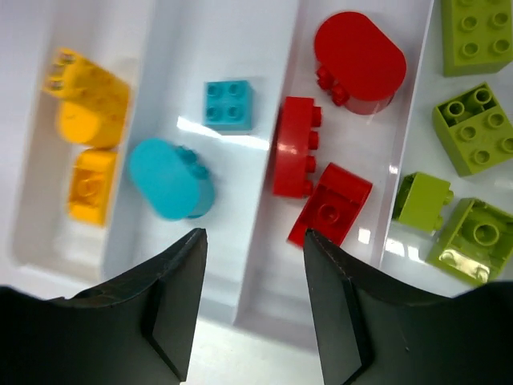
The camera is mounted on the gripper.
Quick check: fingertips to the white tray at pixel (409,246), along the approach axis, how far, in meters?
approx. 0.027 m
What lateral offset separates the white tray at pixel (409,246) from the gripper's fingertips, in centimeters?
right 10.3 cm
